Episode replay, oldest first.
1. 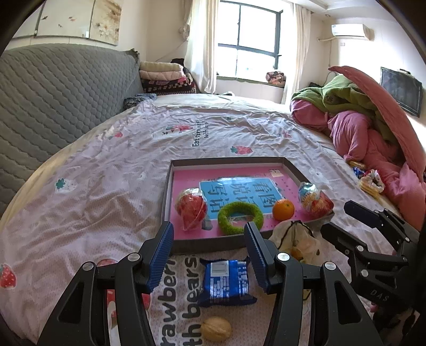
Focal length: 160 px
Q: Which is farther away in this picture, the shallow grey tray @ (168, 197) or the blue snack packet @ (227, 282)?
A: The shallow grey tray
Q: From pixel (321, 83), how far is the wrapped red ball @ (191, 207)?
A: 3695 millimeters
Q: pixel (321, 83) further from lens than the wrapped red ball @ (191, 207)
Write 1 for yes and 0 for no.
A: 1
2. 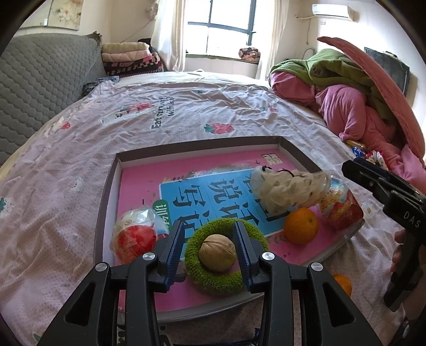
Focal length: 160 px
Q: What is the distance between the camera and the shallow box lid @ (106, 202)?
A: 160 millimeters
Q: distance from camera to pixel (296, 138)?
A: 364 millimeters
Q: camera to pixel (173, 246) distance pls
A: 89 millimeters
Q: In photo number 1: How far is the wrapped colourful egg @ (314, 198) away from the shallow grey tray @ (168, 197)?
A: 266 millimeters
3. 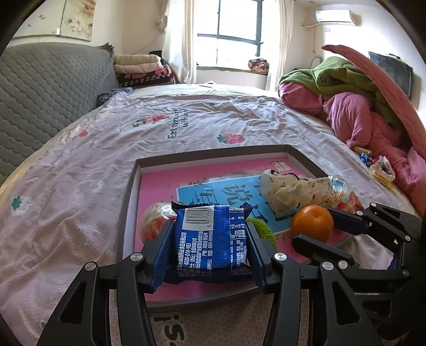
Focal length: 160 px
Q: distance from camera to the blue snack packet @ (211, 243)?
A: 99 millimeters
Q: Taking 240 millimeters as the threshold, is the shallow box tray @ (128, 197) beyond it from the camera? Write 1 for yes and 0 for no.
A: 0
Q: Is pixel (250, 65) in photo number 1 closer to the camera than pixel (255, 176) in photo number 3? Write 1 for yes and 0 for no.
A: 0
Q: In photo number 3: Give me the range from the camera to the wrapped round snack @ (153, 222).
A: 130 millimeters
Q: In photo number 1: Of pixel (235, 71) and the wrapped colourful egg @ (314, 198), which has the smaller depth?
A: The wrapped colourful egg @ (314, 198)
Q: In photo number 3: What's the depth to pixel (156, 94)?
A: 922 millimeters
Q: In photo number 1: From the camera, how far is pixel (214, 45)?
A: 1905 millimeters
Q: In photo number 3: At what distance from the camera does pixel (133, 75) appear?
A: 1305 millimeters
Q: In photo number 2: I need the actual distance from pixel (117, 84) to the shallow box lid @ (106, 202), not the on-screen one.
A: 1214 millimeters
